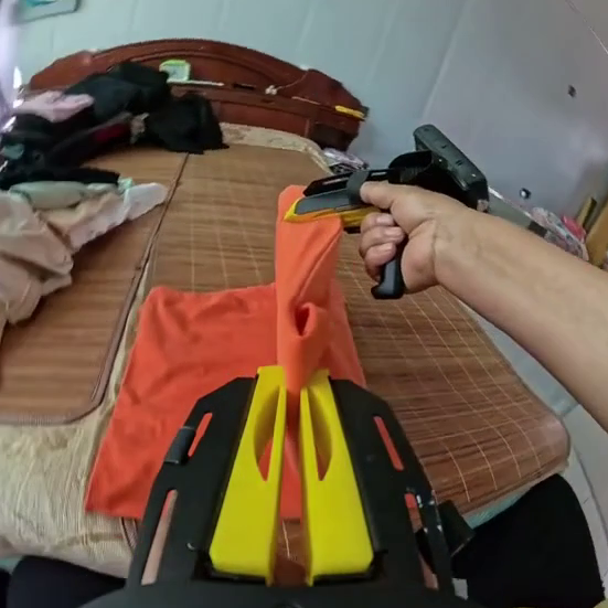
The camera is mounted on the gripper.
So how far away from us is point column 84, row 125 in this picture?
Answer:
Looks like 1228 mm.
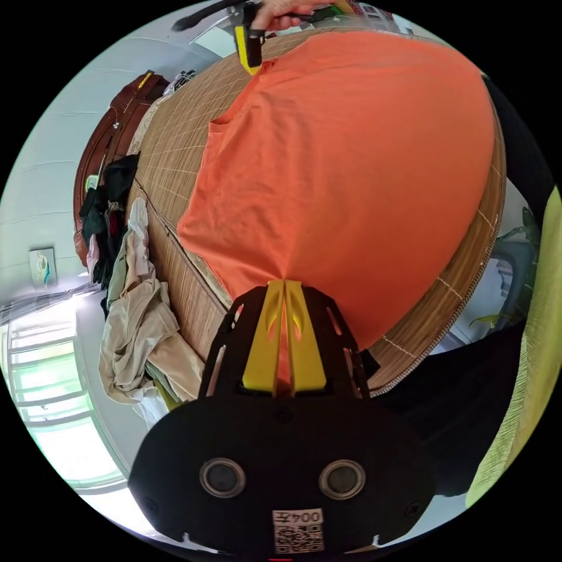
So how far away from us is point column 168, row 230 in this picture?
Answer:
Looks like 429 mm.
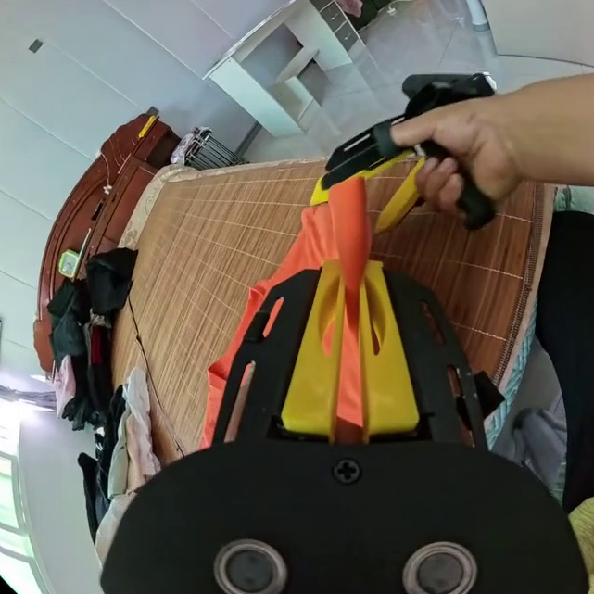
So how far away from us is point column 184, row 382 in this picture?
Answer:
Looks like 793 mm.
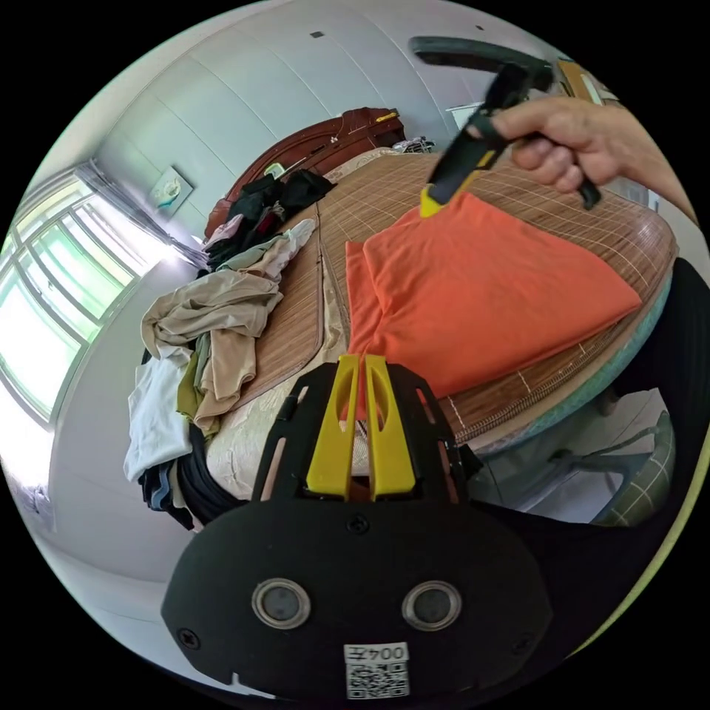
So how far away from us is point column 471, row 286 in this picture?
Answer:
Looks like 251 mm.
